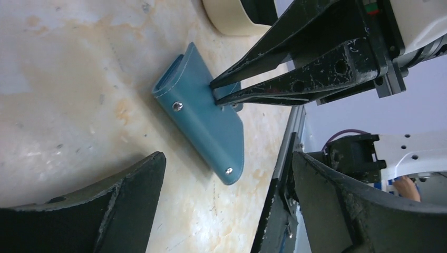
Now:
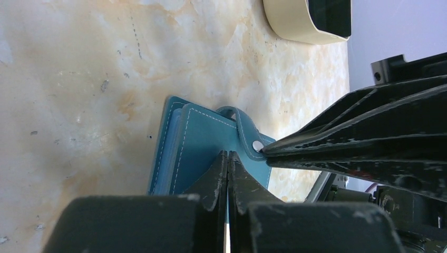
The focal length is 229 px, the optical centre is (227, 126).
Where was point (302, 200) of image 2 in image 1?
[273, 170]
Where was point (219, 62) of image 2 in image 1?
hidden
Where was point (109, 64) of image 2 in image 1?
[101, 80]
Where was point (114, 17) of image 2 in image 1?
[95, 40]
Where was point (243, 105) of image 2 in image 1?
hidden
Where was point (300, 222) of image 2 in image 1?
on the gripper
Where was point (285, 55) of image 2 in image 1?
[231, 49]
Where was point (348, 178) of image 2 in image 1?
[302, 143]
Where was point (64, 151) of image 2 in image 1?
[85, 158]
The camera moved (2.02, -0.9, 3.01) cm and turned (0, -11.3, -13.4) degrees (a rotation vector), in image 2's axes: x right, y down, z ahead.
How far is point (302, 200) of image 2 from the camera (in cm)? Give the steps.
Match in image 1: (273, 170)
Lens distortion: small
Corrected for the turn = (273, 170) rotated by (0, 11.3, 13.4) degrees = (310, 188)
Parallax in y = 188 - 200 = -12 px
Pixels from centre = 188 - 126 = 62 px
Depth = (focal length * move down - pixels from centre * move ahead) / parallax = (229 * (-0.9) - 62 * 3.01) / (-12) = (-206.1 - 186.62) / (-12) = -392.72 / (-12) = 32.7 cm
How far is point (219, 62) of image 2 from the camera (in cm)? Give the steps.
Match in image 1: hidden, so can't triangulate
Depth: about 17.5 cm
